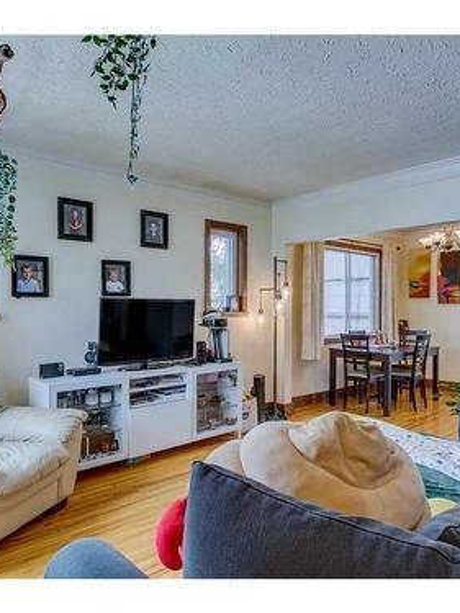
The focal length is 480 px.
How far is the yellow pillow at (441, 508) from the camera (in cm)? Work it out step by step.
Endpoints: (428, 504), (456, 504)
Real span ~ 9.3 cm
Span in the image = 456 - 428 = 28 px
Distance from the camera = focal length * real span / span in the image = 480 * 9.3 / 28 = 159.4 cm
